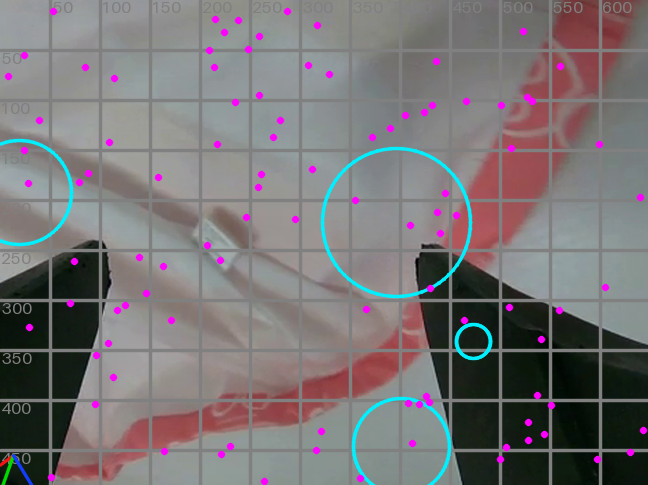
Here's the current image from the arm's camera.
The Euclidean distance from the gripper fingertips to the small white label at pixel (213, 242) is 14.9 cm.
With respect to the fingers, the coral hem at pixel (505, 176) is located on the right.
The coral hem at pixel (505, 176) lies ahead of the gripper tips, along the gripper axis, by 6.5 cm.
